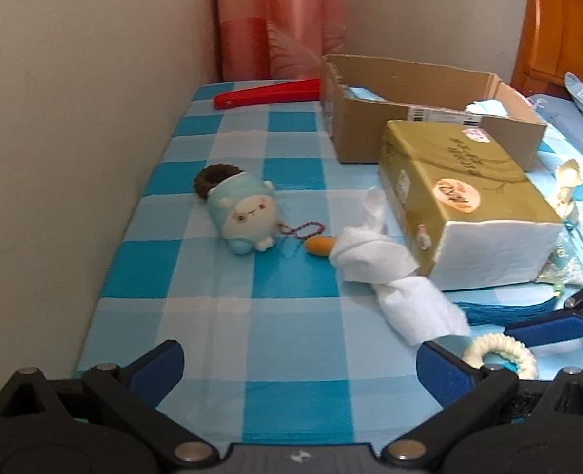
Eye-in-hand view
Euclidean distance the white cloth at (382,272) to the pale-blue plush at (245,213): 94 mm
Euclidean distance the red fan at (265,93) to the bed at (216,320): 337 mm
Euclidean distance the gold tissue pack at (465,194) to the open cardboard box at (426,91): 270 mm
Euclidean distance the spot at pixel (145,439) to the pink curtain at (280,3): 611 mm
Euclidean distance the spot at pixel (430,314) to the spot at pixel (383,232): 55 mm
